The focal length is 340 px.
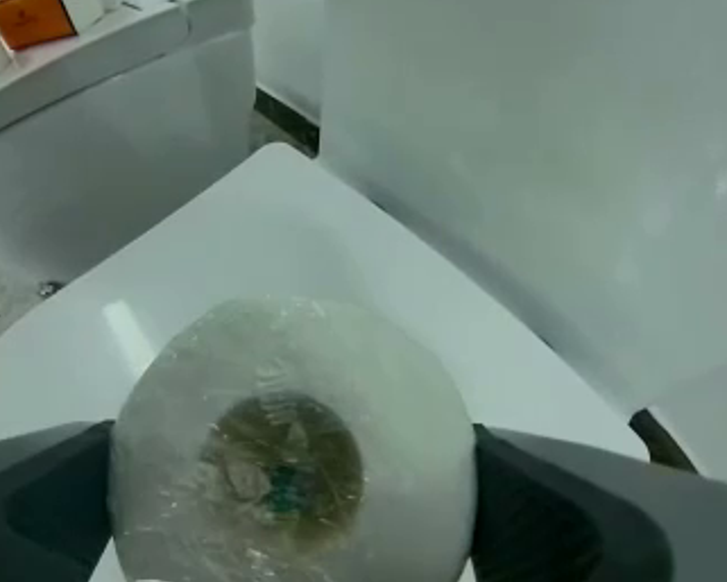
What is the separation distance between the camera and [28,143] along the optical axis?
0.977 feet

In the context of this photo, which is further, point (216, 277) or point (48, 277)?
point (48, 277)

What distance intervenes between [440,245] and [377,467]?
22.6cm

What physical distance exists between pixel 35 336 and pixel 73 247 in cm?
42.9

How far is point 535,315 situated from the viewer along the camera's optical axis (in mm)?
250

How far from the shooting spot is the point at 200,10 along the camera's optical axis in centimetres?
35.4

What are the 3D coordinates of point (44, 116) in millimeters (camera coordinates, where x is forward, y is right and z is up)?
(292, -413, 232)

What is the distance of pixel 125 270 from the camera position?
21.2cm

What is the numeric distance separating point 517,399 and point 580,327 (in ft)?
0.230

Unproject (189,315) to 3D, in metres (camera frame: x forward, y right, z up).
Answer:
(0.204, -0.113, -0.018)

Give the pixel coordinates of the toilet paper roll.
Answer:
(291, 476)

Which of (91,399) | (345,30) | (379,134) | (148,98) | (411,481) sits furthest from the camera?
(148,98)

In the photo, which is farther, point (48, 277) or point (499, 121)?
point (48, 277)

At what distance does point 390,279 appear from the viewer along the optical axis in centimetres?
23.1

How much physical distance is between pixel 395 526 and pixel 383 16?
24.6 cm

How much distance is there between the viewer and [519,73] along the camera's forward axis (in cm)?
15.4

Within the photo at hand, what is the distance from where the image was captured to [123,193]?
1.591 feet

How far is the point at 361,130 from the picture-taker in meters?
0.261
